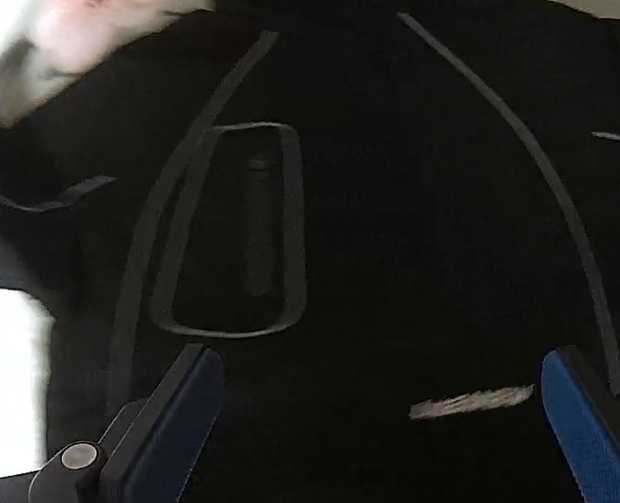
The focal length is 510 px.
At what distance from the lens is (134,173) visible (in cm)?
40.3

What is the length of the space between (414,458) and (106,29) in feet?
1.608

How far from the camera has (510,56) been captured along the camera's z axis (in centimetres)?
37.0

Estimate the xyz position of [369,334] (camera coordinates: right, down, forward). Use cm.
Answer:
(3.9, 5.6, 33.7)

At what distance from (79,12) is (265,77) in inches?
10.74

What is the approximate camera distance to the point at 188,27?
0.431 m

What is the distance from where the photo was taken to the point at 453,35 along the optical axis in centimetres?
38.2

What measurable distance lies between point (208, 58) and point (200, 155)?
9.3 centimetres

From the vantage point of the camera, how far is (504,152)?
1.155ft

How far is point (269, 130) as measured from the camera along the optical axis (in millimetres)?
391

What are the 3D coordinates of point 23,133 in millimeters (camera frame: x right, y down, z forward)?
(-292, -109, 446)

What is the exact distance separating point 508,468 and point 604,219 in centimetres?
19.0

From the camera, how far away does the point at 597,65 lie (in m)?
0.357

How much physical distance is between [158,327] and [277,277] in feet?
0.323

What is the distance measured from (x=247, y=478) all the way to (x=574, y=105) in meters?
0.371

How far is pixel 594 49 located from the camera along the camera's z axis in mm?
361

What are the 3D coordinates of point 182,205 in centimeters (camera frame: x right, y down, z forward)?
(-10.0, -3.4, 38.8)

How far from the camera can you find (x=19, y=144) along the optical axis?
0.439m
